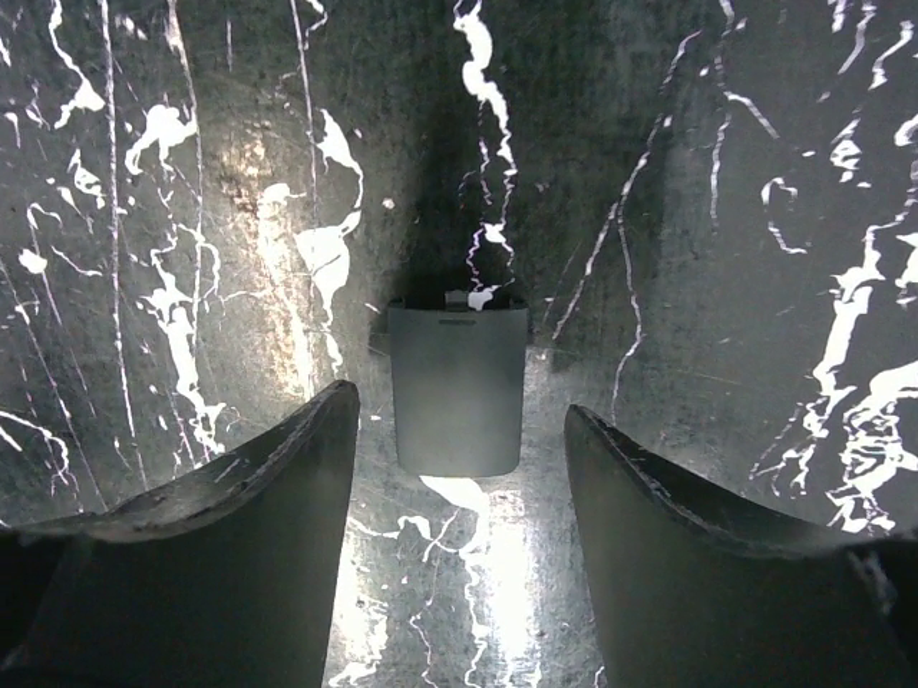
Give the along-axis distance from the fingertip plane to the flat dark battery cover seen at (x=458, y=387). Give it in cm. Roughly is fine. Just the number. 1
